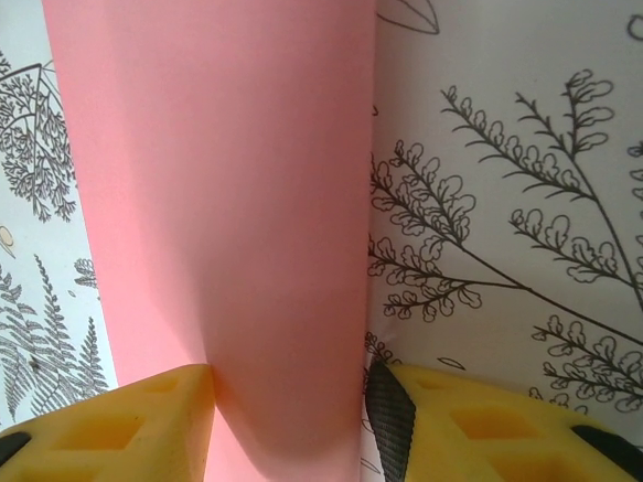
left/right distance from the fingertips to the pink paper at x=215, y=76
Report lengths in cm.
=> Left: 1.5cm.
